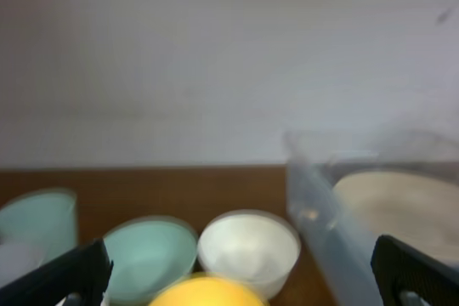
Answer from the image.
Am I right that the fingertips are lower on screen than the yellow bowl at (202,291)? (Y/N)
N.
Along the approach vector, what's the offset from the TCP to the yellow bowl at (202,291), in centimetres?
Roughly 11.8 cm.
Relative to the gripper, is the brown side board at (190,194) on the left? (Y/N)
Y.
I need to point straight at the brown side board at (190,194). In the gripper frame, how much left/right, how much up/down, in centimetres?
Left by 10.2 cm, then down by 23.0 cm.
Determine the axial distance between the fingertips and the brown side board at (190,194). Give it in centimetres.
Roughly 37.0 cm.
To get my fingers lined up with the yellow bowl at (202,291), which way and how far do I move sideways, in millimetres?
Left by 41 mm.
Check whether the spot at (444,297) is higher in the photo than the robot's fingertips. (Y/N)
N.
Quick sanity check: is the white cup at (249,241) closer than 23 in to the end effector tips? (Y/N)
Y.
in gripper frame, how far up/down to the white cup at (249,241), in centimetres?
Down by 21.1 cm.
